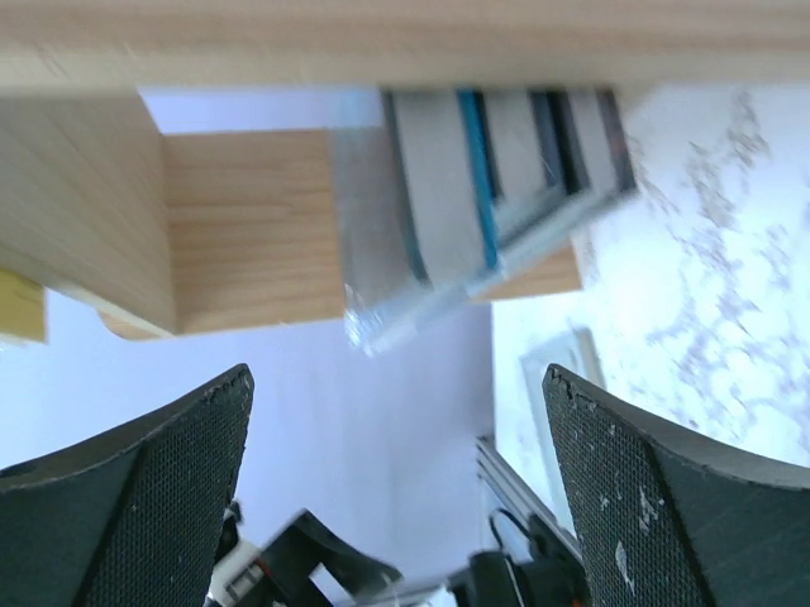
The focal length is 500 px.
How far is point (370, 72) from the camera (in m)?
0.115
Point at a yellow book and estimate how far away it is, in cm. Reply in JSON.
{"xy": [20, 294], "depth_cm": 22.2}
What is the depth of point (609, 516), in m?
0.101
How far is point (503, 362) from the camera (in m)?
0.769
